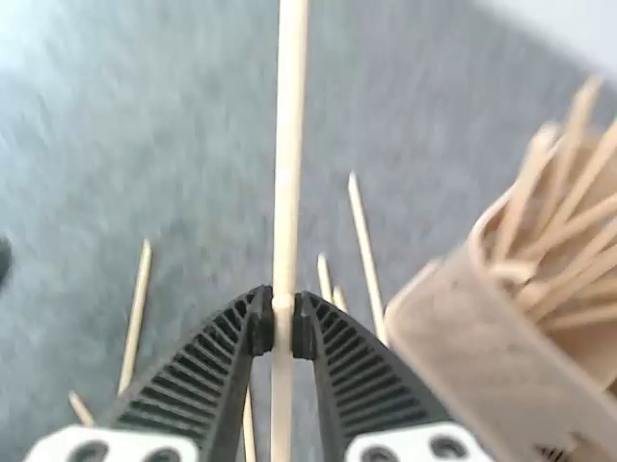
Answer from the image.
The basket at (467, 357) is how far from the camera? (in inches)

8.2 inches

Next, the distance between the basket at (467, 357) and the surface at (594, 208). (in inches)

3.4 inches

What's the distance to the surface at (594, 208) from the camera position? (in inches)

7.3 inches

Which lies at a shorter distance from the camera: the surface at (598, 72) or the surface at (95, 311)?

the surface at (95, 311)

How much is the distance from the surface at (423, 159) to the surface at (469, 106)? (in inches)

2.7 inches

